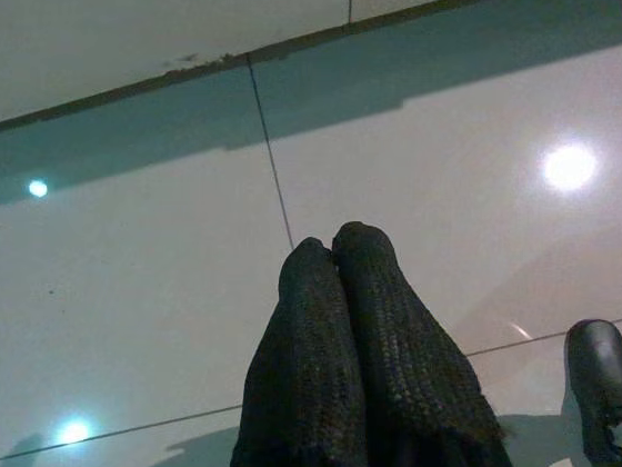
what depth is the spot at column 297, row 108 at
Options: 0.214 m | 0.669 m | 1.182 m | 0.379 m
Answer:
0.669 m
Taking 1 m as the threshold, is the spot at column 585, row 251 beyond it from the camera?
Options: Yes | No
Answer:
No
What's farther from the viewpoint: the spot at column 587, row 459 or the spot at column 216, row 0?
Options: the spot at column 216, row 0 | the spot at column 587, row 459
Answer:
the spot at column 587, row 459
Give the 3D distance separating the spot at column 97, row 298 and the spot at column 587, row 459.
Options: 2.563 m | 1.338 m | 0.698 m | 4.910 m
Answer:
0.698 m
